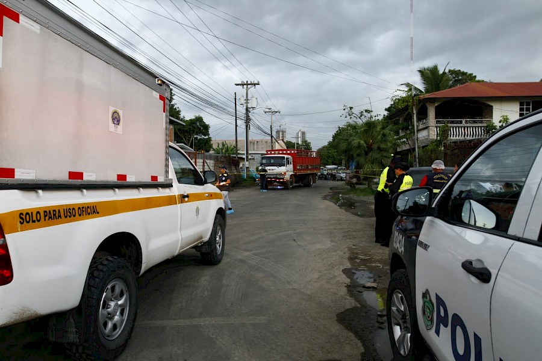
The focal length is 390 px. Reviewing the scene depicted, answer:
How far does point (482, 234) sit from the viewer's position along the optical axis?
186 cm

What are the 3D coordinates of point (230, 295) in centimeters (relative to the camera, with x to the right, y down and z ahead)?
(-51, 143, 491)

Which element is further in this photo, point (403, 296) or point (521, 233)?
point (403, 296)

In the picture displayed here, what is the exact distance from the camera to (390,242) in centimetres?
369

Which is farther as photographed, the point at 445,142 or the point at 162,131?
the point at 445,142

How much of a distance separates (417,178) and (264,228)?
400cm

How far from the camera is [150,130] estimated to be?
4266 millimetres

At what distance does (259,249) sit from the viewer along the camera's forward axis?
762 centimetres

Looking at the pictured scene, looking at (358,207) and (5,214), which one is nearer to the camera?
(5,214)

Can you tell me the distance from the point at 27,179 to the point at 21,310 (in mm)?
779

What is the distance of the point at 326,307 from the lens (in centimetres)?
457

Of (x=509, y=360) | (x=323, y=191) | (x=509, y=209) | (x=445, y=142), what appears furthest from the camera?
(x=323, y=191)

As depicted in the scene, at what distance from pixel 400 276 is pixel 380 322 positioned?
1345 millimetres

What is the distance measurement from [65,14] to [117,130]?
3.39ft

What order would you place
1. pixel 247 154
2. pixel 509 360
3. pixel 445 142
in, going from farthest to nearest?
pixel 247 154
pixel 445 142
pixel 509 360

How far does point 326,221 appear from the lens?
11.6m

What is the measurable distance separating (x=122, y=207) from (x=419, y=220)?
7.89ft

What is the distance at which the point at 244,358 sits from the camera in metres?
3.31

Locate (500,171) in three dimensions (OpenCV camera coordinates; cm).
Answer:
(116, -4, 199)

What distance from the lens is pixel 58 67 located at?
2.82 meters

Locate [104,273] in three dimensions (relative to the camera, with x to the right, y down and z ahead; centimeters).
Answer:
(-127, 71, 300)

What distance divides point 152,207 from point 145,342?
1.26m

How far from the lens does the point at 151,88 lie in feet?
14.2
